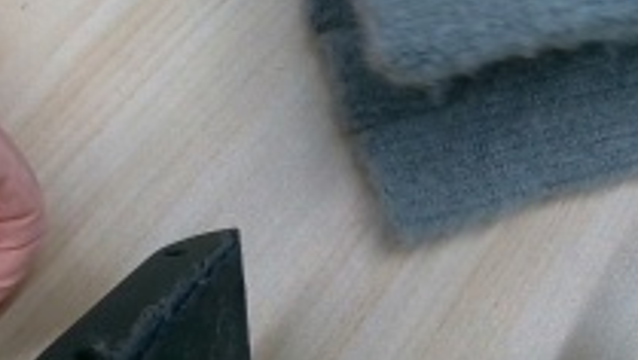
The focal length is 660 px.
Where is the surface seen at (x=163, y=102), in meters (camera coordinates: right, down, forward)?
(-0.029, -0.015, 0.136)

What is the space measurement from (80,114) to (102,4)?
1.04 inches

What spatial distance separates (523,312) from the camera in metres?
0.113

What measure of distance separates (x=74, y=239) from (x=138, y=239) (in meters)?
0.011

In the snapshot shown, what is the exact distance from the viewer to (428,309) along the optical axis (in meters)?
0.114

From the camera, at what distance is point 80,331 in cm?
6.6

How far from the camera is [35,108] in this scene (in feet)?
0.445

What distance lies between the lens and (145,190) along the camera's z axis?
127mm

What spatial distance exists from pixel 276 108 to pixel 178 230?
31 mm

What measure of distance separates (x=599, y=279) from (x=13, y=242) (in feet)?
0.314

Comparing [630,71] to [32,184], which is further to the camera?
[630,71]

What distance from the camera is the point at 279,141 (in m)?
0.131

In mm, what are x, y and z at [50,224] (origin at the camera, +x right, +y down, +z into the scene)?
(-46, 8, 124)

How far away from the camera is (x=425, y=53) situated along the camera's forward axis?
0.100 meters

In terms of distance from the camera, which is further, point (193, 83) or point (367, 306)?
point (193, 83)

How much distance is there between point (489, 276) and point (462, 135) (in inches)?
1.07

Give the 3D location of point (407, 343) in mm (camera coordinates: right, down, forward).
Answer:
(15, 28, 111)

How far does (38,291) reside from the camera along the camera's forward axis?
0.119 m

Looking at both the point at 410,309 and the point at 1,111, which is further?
the point at 1,111

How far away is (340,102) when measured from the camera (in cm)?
13.3

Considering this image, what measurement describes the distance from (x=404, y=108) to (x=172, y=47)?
49 mm
